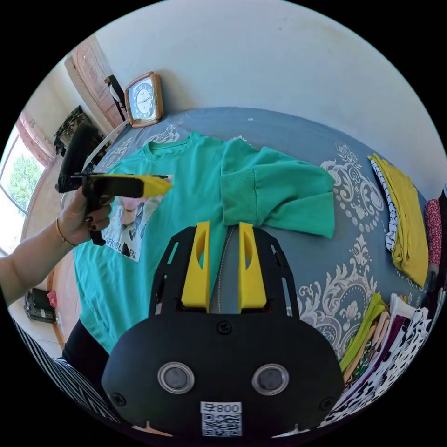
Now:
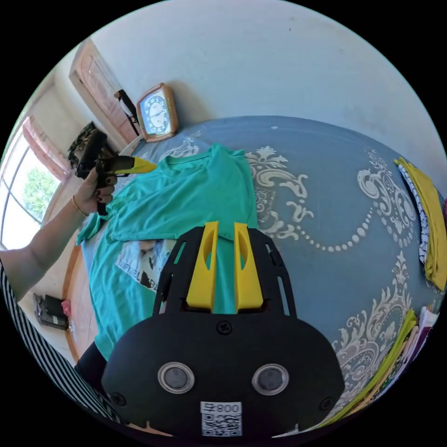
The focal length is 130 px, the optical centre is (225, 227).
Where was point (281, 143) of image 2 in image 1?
[253, 133]
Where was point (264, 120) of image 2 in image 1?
[243, 112]
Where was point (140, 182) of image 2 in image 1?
[124, 165]
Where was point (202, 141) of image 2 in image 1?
[183, 128]
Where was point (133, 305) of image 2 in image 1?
[114, 274]
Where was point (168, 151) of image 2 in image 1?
[152, 136]
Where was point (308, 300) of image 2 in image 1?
hidden
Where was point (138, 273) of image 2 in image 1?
[120, 245]
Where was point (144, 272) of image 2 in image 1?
[124, 243]
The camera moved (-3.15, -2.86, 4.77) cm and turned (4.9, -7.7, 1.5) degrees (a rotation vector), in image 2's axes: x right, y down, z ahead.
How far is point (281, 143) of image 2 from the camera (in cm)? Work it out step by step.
In image 1: (253, 133)
Lens distortion: too large to triangulate
Estimated depth ≈ 30.4 cm
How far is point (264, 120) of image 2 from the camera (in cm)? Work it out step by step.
In image 1: (243, 112)
Lens distortion: too large to triangulate
Estimated depth ≈ 38.7 cm
